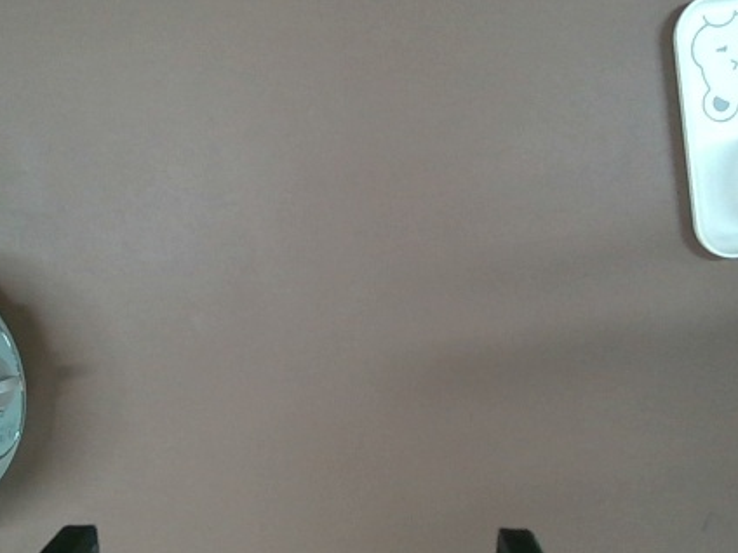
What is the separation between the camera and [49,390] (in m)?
0.580

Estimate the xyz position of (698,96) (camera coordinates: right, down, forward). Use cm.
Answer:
(28.0, -15.3, 59.1)

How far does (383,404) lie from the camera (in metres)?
0.596

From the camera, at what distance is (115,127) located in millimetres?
570

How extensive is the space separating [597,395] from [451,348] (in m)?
0.139

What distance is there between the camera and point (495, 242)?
593mm

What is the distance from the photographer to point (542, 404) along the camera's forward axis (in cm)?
60.4

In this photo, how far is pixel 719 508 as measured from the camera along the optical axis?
61.9cm

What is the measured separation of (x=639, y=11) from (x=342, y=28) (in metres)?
0.252

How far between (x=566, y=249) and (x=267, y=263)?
0.855ft

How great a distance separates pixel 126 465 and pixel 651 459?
0.475 m

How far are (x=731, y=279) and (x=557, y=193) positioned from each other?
0.570 ft

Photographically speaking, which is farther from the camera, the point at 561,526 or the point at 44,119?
the point at 561,526

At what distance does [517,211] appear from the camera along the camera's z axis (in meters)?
0.592

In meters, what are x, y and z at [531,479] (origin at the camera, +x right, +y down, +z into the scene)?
(0.147, 0.184, 0.607)

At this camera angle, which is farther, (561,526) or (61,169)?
(561,526)

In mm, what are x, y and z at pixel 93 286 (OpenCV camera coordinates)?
(-241, 8, 577)

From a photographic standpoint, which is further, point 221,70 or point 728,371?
point 728,371

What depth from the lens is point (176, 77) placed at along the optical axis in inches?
22.45

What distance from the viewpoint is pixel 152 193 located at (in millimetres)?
575

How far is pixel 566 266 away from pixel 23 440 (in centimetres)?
50.6
